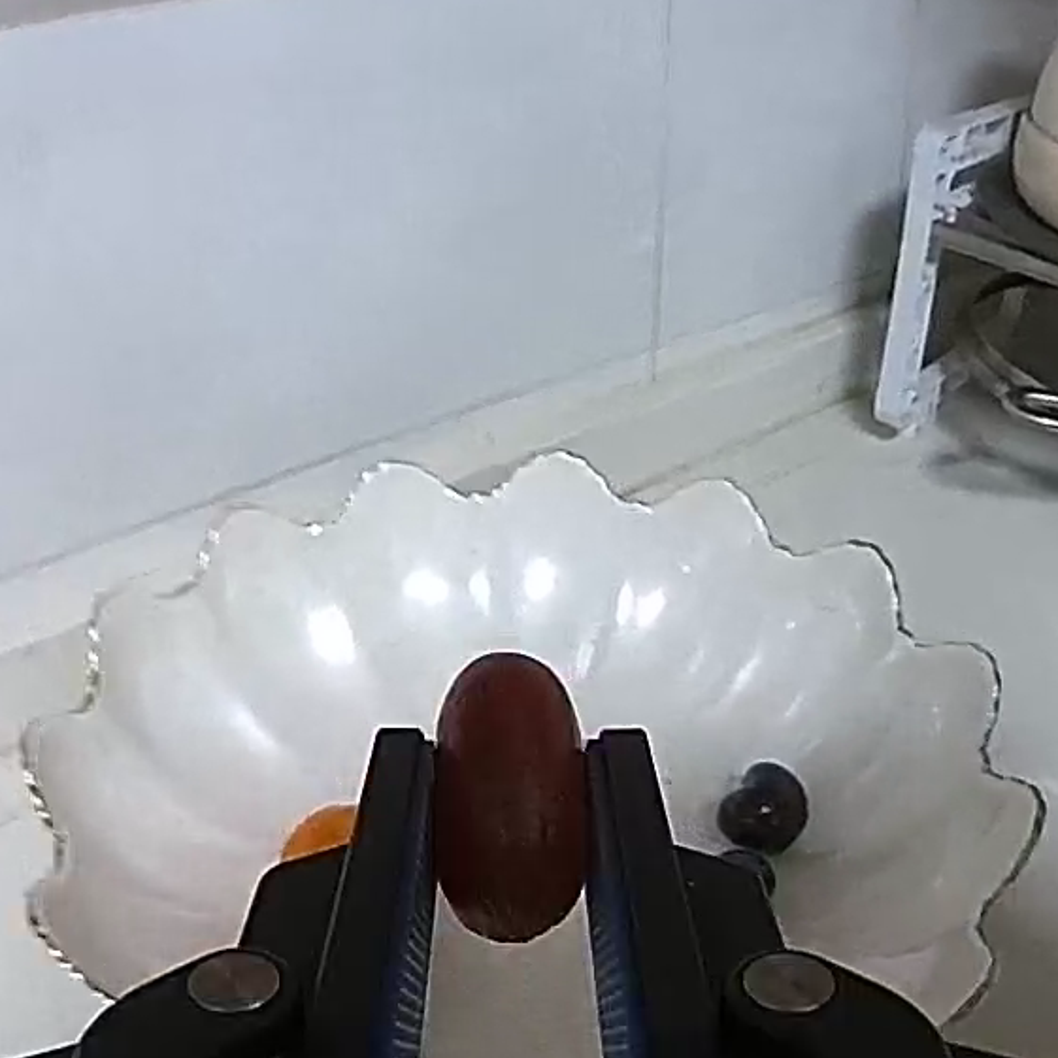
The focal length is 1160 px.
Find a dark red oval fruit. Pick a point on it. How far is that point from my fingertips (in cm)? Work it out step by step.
Where the fingertips would meet: at (504, 768), depth ≈ 13.1 cm
Dark red oval fruit: at (504, 815), depth ≈ 11.2 cm
Ahead = object depth - fingertip depth = 11.2 - 13.1 = -1.9 cm
Right of the fingertips ≈ 0.0 cm
Down from the fingertips ≈ 0.0 cm
Distance = √(ahead² + right² + down²) = √((-1.9)² + 0.0² + 0.0²) = 1.9 cm
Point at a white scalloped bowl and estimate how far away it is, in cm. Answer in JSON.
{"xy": [232, 713], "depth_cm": 37.7}
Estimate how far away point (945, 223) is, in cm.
51.4
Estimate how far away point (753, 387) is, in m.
0.577
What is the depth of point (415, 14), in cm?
39.0
